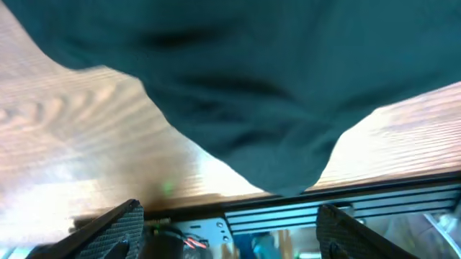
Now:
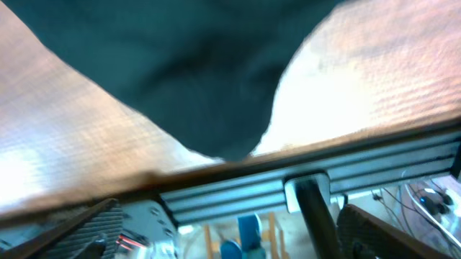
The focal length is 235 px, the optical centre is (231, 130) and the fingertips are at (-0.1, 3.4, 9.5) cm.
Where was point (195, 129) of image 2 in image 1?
[263, 176]
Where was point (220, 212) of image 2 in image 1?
[267, 226]
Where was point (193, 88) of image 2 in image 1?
[266, 150]
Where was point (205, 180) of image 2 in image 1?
[260, 204]
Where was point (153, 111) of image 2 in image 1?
[234, 161]
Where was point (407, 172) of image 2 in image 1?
[414, 207]
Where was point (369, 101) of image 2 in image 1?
[392, 157]
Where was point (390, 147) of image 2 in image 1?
[403, 190]
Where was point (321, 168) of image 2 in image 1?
[348, 202]
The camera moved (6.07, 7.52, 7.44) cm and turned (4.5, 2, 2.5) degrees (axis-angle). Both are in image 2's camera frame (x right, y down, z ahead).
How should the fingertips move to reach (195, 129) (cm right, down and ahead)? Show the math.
Same point in image 1: (263, 176)
Lens distortion: small
Corrected for the turn = (263, 176) rotated by (-4.5, -2, -2.5) degrees = (258, 194)
Disparity in y = 194 − 129 = 65 px
Pixels from centre = 194 − 130 = 64 px
Depth = (focal length × move down − pixels from centre × move ahead) ÷ disparity = (235 × 7.52 − 64 × 7.44) ÷ 65 = (1767.2 − 476.16) ÷ 65 = 1291.04 ÷ 65 = 19.9 cm
Right of the camera = (x − centre x) × depth ÷ focal length = (195 − 231) × 19.9 ÷ 235 = -3.0 cm
Down from the camera = (y − centre y) × depth ÷ focal length = (129 − 130) × 19.9 ÷ 235 = -0.1 cm
Offset = (right, down, depth) − fingertips = (-3.0, -0.1, 19.9) − (-0.1, 3.4, 9.5) = (-2.9, -3.5, 10.4) cm
Would closing now pinch that exact spot? no
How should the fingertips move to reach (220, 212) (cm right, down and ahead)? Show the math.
Same point in image 1: (267, 226)
Lens distortion: small
Corrected for the turn = (267, 226) rotated by (-4.5, -2, -2.5) degrees = (264, 246)
Disparity in x = 264 − 220 = 44 px
Pixels from centre = 264 − 231 = 33 px
Depth = (focal length × move right − pixels from centre × move ahead) ÷ disparity = (235 × 6.07 − 33 × 7.44) ÷ 44 = (1426.45 − 245.52) ÷ 44 = 1180.93 ÷ 44 = 26.8 cm
Right of the camera ≈ -1.3 cm
Down from the camera ≈ 9.5 cm
Offset = (right, down, depth) − fingertips = (-1.3, 9.5, 26.8) − (-0.1, 3.4, 9.5) = (-1.2, 6.1, 17.3) cm
Would closing now pinch that exact spot? no
